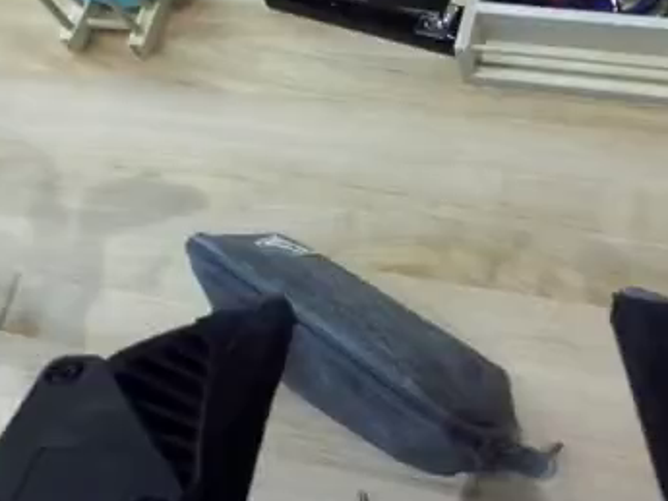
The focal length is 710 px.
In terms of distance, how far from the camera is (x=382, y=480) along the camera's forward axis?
1.463ft

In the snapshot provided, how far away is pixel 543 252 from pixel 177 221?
11.01 inches

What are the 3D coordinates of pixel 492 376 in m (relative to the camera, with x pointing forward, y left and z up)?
(0.422, -0.097, -0.077)

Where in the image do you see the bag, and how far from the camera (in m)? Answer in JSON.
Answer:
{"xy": [353, 356], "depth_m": 0.387}

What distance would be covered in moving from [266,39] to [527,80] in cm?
22.8

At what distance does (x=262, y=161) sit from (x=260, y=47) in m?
0.111

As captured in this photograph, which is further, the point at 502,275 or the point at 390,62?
the point at 390,62

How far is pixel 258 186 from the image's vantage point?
1.839 feet

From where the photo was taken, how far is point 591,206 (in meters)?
0.472

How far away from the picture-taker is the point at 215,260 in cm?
43.4

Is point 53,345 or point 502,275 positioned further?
point 53,345

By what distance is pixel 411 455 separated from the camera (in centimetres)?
41.1

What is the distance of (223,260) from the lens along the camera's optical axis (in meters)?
0.430

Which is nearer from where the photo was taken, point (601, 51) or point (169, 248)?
point (601, 51)

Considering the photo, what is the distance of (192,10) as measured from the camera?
2.139 ft

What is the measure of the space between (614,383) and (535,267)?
93 mm

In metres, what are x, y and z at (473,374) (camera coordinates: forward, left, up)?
(0.410, -0.082, -0.073)

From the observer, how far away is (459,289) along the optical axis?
1.570 ft
